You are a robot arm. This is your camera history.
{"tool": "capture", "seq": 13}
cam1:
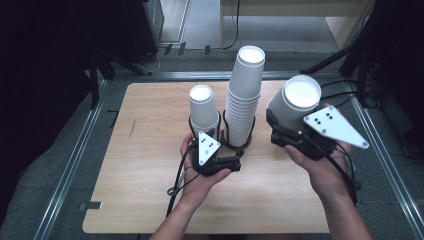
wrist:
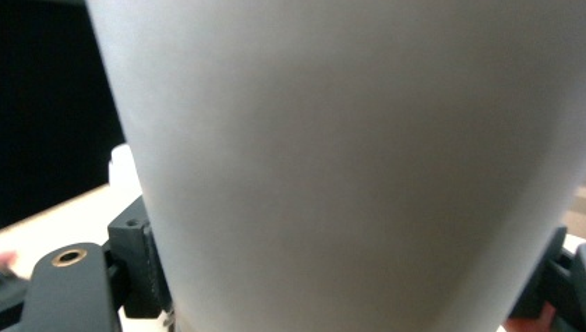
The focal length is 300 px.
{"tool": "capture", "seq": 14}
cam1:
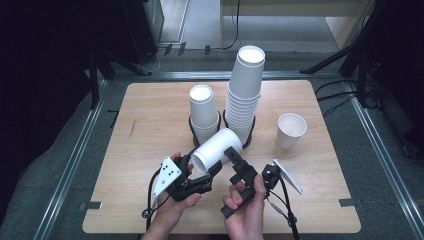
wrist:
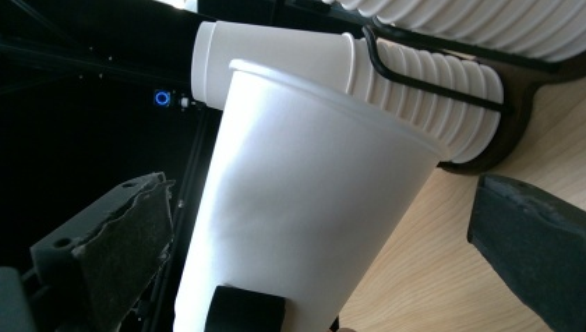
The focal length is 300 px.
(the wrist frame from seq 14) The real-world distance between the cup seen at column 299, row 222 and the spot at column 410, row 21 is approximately 5.9 inches.
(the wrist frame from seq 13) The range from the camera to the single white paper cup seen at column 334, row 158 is 1.8 inches.
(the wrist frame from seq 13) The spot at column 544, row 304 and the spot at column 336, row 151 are 2.6 inches apart.
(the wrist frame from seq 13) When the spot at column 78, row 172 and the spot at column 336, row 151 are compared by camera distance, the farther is the spot at column 78, row 172.
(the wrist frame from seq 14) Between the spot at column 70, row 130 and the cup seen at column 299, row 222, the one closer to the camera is the cup seen at column 299, row 222.
